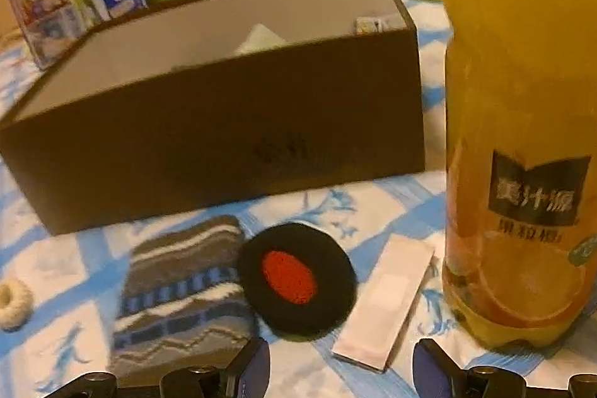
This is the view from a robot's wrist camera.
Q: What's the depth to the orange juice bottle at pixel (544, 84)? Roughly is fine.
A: 14 centimetres
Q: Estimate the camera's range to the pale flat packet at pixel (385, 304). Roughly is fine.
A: 26 centimetres
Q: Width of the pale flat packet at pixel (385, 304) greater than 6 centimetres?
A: No
